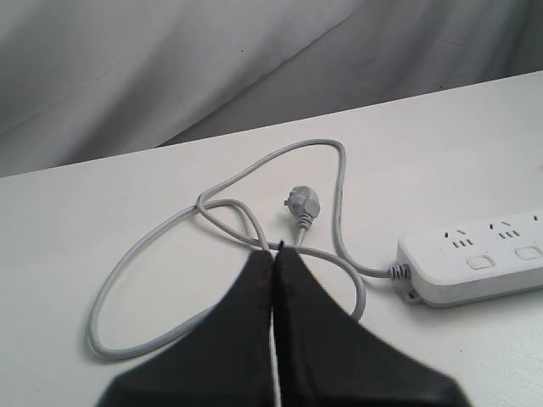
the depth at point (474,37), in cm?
92.3
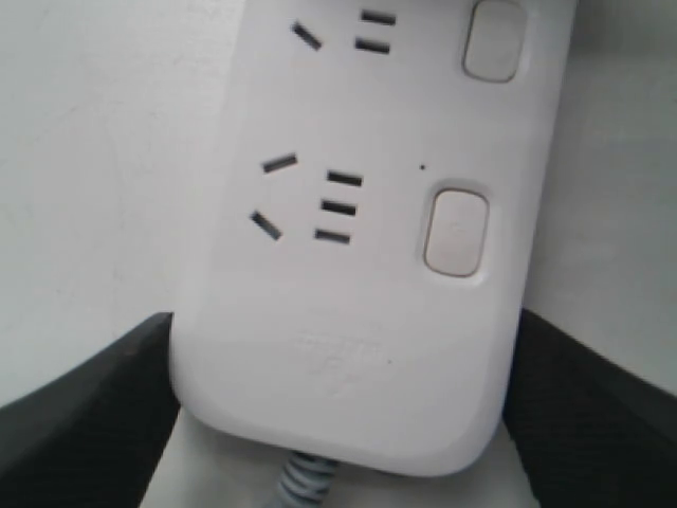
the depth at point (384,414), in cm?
10.3
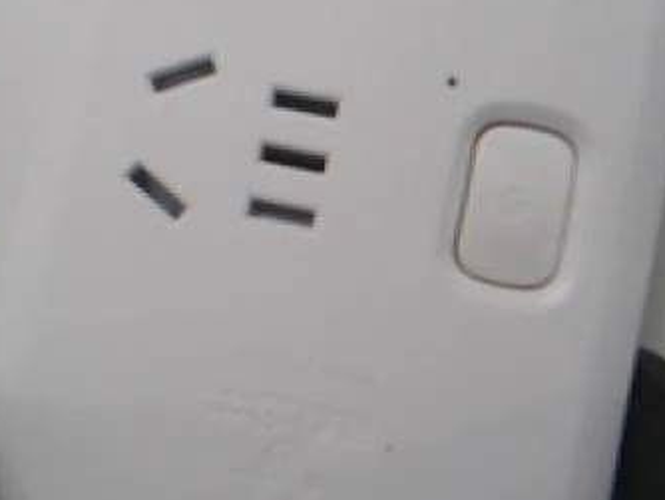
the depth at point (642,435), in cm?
10.9
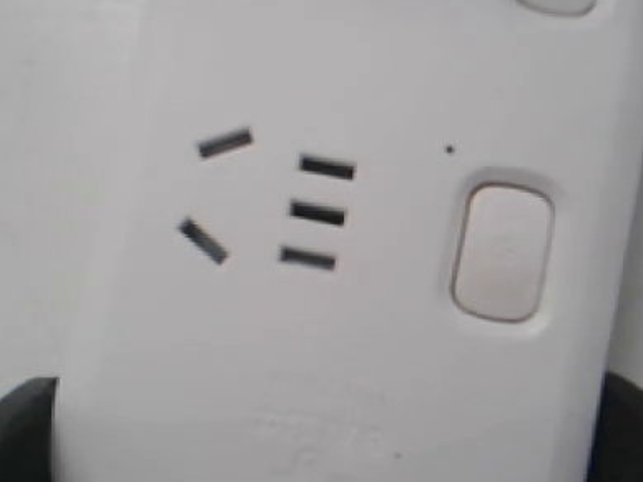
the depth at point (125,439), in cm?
10.5
